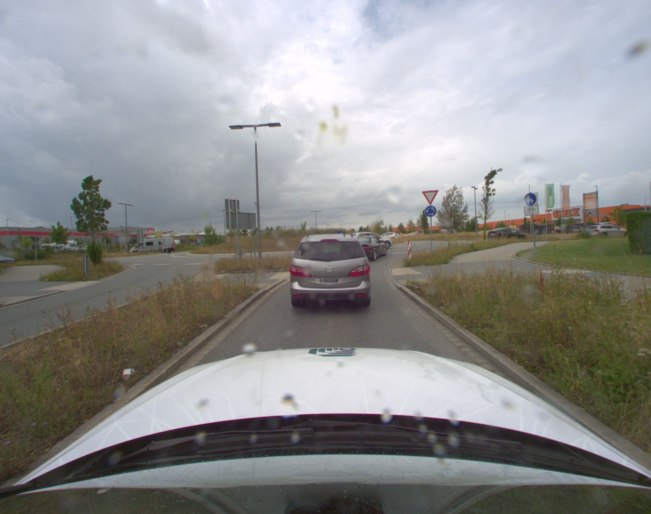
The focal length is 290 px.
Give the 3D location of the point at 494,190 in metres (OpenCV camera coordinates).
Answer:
(13.41, -5.24, 22.39)

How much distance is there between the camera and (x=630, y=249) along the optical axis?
467 inches

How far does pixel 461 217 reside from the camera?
6028 centimetres

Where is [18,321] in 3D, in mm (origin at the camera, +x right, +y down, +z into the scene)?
(-6686, 1369, 6449)

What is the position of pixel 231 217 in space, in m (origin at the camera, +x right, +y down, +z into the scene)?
(-4.90, -2.06, 14.96)

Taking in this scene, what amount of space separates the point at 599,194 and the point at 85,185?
66.3m

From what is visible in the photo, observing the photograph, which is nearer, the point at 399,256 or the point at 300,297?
the point at 300,297

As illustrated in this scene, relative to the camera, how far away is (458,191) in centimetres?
6051

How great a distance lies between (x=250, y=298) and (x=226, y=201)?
9.14m

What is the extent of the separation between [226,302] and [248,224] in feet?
34.2

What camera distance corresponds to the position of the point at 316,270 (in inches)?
227

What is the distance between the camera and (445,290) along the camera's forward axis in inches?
237

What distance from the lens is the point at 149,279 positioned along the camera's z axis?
12.5m

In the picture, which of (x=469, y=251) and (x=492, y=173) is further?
(x=492, y=173)

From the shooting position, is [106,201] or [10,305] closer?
[10,305]

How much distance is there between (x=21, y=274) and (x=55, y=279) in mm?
5186

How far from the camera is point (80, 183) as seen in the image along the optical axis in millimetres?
18766

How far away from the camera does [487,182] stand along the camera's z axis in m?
22.6

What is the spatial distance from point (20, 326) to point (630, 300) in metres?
10.1

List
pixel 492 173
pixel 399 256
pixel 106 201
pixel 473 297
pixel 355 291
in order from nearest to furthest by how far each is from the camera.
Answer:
pixel 473 297 < pixel 355 291 < pixel 399 256 < pixel 106 201 < pixel 492 173

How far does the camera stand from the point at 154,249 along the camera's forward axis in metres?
43.5

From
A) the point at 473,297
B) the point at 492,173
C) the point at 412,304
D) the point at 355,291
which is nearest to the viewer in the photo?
the point at 473,297

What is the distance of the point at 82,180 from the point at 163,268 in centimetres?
888
